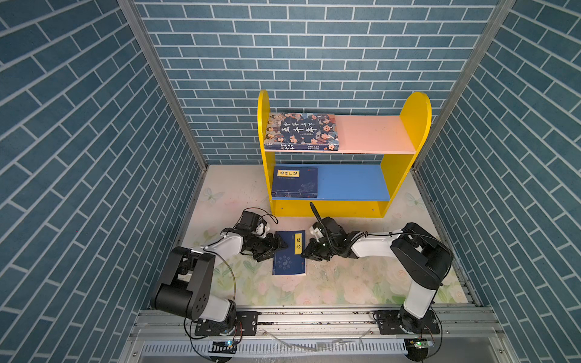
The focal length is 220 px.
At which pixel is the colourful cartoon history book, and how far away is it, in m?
(285, 131), 0.736 m
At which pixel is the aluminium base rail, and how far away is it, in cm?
(316, 335), 73.5 cm
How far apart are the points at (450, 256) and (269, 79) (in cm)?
87.0
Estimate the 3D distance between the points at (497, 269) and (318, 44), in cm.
100.6
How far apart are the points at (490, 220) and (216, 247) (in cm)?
90.1
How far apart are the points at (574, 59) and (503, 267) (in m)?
0.610
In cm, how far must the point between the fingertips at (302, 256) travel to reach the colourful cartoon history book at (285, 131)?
49.3
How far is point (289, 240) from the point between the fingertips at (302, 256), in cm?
9.6
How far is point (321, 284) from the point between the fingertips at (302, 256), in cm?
12.7
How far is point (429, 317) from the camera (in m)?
0.760
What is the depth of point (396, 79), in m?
0.920
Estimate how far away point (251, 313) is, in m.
0.765
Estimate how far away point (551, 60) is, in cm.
59.8
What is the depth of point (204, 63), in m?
0.880
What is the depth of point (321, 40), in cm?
81.2
